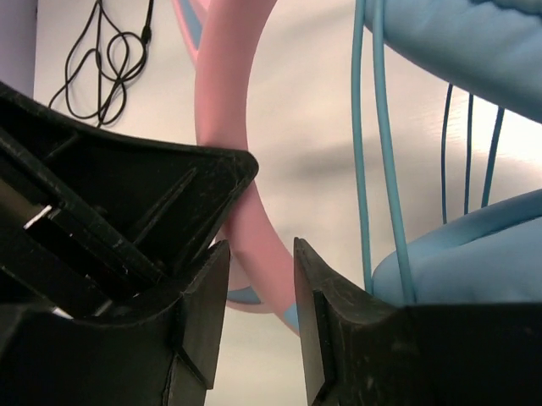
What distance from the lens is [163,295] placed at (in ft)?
0.29

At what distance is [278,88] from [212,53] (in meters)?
0.16

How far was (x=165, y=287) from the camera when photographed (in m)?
0.09

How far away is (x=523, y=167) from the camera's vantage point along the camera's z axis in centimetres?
19.3

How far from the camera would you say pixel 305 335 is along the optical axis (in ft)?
0.30

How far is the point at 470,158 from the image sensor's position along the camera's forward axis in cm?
20.7

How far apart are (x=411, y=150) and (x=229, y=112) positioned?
0.14 metres

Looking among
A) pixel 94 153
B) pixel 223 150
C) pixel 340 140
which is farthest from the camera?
pixel 340 140

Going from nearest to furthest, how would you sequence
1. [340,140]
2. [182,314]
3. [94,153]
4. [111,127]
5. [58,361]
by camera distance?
1. [58,361]
2. [182,314]
3. [94,153]
4. [340,140]
5. [111,127]

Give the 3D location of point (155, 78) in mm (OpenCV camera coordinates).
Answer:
(-136, -148, 385)

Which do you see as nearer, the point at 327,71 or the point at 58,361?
the point at 58,361

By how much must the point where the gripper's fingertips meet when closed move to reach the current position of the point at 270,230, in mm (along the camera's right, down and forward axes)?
(4, -7, 11)

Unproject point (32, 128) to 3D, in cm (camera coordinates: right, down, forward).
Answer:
(-7.5, -2.4, 10.4)

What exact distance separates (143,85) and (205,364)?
1.252 ft

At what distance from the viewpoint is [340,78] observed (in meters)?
0.26

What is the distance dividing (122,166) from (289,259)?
3.21 inches

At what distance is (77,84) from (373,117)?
1.451 ft

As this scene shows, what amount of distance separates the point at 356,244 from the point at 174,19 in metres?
0.33

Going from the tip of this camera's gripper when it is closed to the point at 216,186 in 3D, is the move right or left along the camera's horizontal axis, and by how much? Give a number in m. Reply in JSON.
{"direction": "left", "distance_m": 0.020}

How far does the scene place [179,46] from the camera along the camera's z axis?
1.209 feet

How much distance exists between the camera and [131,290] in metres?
0.11

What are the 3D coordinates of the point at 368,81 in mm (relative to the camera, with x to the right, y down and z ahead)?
(72, -92, 248)

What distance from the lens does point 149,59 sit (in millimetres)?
396

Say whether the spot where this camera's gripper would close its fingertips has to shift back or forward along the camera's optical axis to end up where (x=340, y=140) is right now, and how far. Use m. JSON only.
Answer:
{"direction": "forward", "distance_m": 0.107}

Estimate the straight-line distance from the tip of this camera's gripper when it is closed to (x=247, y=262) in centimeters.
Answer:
0.9

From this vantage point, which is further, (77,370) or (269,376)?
(269,376)

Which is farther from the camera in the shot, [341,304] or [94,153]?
[94,153]
